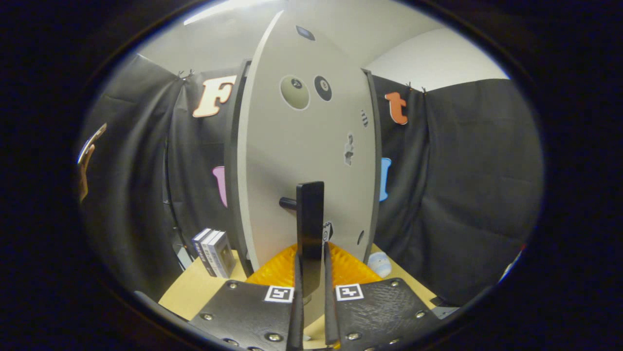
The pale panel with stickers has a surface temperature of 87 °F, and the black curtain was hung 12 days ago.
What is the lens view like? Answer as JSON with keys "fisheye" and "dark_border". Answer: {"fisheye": true, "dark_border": true}
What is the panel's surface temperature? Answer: The panel's surface temperature is 87 °F.
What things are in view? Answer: Pale panel with stickers, black handle, colored letters, black curtains, upright cases, gripper fingers with markers, orange ribbed item.
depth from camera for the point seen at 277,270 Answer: about 0.089 metres
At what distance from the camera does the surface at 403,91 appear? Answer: about 0.655 metres
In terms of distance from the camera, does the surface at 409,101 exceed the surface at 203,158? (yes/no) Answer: yes
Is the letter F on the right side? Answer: No, it's on the left.
